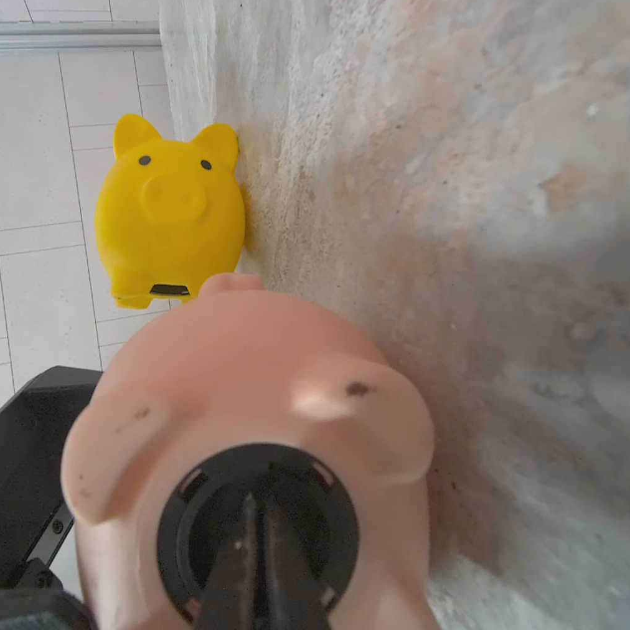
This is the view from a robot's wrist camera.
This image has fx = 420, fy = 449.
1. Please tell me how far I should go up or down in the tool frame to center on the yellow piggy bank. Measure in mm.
You need 12 mm up.
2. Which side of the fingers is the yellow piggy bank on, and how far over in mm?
Around 54 mm to the left.
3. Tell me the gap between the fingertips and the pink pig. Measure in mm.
Close to 32 mm.
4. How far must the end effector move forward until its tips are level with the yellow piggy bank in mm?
Around 180 mm to go.
